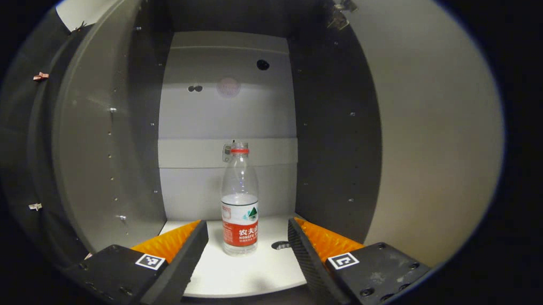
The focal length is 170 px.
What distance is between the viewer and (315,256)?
0.087 m

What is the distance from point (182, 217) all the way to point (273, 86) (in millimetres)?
475

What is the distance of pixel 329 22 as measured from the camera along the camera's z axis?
0.795 feet

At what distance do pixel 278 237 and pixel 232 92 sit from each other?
41.6 centimetres

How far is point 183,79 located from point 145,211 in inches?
14.60

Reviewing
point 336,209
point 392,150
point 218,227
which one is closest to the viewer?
point 392,150

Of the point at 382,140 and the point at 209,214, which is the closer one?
the point at 382,140

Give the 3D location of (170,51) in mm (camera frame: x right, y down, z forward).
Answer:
(-277, -330, 343)

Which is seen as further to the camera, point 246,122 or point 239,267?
point 246,122

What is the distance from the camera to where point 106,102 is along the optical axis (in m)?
0.125

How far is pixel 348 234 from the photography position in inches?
10.08

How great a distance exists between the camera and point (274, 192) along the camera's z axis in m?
0.450

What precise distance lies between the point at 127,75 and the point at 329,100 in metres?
0.364

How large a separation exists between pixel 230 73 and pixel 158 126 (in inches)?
9.73

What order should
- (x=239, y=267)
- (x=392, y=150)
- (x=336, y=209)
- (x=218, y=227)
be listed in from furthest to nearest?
(x=218, y=227), (x=336, y=209), (x=239, y=267), (x=392, y=150)

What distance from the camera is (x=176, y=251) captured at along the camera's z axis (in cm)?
8.2

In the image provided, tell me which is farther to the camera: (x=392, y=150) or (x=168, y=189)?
(x=168, y=189)

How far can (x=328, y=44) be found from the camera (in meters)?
0.274

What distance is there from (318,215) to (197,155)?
326mm

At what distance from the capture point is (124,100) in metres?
0.170

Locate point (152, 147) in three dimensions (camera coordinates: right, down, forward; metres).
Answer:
(-0.261, -0.009, 0.313)

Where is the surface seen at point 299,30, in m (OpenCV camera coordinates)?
(0.097, -0.382, 0.361)

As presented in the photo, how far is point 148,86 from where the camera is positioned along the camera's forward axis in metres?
0.257
